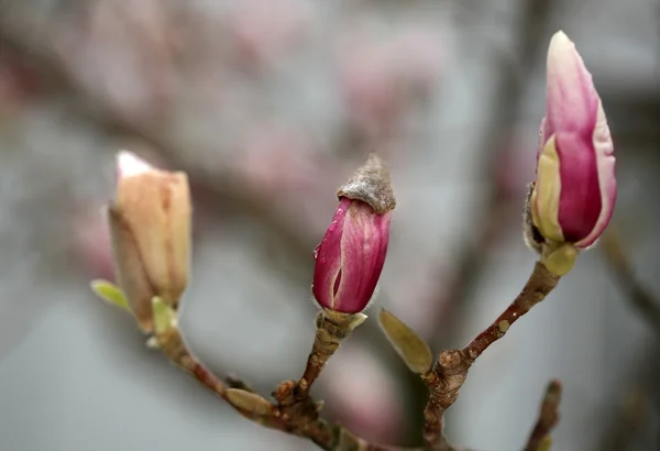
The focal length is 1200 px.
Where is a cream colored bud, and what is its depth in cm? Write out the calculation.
Pixel: (151, 235)
Edges: (142, 161), (151, 330)
Span in the image = √((151 - 142)² + (330 - 161)²) = 169 px
Actual span ≈ 5.3 cm
Distance = focal length × actual span / span in the image = 1200 × 5.3 / 169 = 37.6 cm
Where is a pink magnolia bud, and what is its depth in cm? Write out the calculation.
Pixel: (572, 154)
Edges: (563, 33), (576, 246)
Span in the image = √((576 - 563)² + (246 - 33)²) = 213 px
Actual span ≈ 5.3 cm
Distance = focal length × actual span / span in the image = 1200 × 5.3 / 213 = 29.9 cm
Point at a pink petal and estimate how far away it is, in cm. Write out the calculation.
Pixel: (603, 176)
Edges: (591, 244), (600, 100)
Span in the image = √((600 - 591)² + (244 - 100)²) = 144 px
Actual span ≈ 3.6 cm
Distance = focal length × actual span / span in the image = 1200 × 3.6 / 144 = 30.0 cm
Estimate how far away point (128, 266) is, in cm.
37.5
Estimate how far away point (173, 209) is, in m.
0.377
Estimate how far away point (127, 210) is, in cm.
37.2
